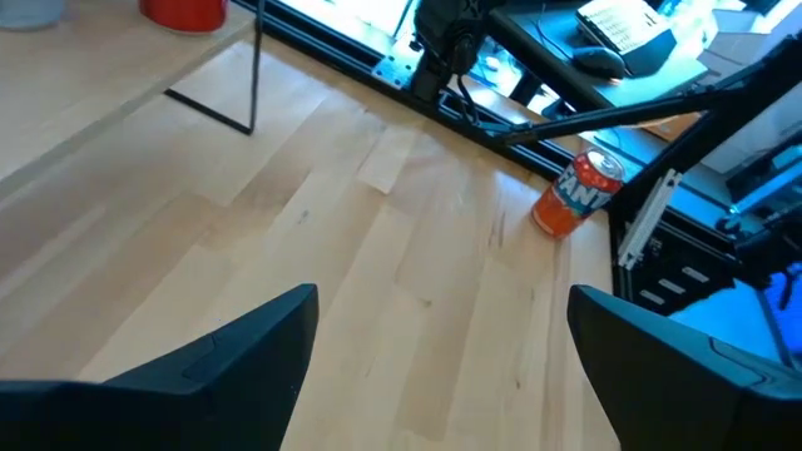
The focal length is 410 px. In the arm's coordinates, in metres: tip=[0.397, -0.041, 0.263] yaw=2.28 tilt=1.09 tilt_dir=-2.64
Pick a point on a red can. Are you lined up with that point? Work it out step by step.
Red can: at (580, 192)
Where the gripper would land if lowered vertically: below the picture
Gap right in the picture ≈ 0.285 m
Gap up in the picture ≈ 0.303 m
Picture right, in the arm's axes = (cos(yaw), sin(yaw)) = (cos(2.28), sin(2.28)) = (-0.651, 0.759)
Picture up, in the arm's axes = (-sin(yaw), cos(yaw)) = (-0.759, -0.651)
Move = gap right × picture right + gap up × picture up = 0.285 × (-0.651, 0.759) + 0.303 × (-0.759, -0.651) = (-0.416, 0.019) m
Goal = tip + move = (0.397, -0.041) + (-0.416, 0.019) = (-0.019, -0.022) m
Distance to move = √((-0.416)² + 0.019²) = 0.416 m
Lined up (within 0.02 m)? 0.416 ≥ 0.02, so no
